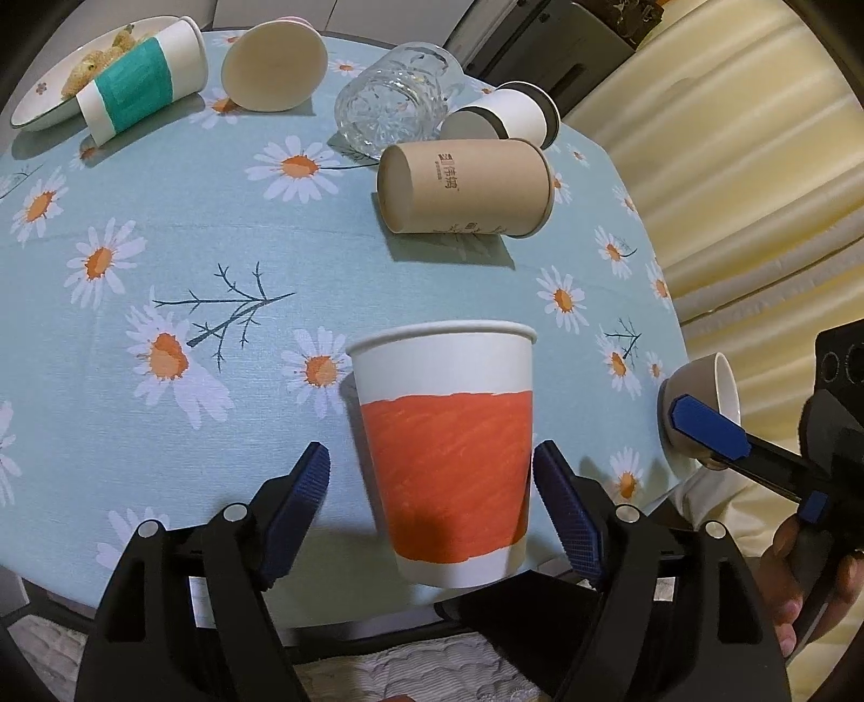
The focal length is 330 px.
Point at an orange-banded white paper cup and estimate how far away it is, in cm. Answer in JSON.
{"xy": [445, 393], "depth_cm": 9.5}
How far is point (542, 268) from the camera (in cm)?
23.8
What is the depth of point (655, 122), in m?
0.66
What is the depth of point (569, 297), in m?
0.24
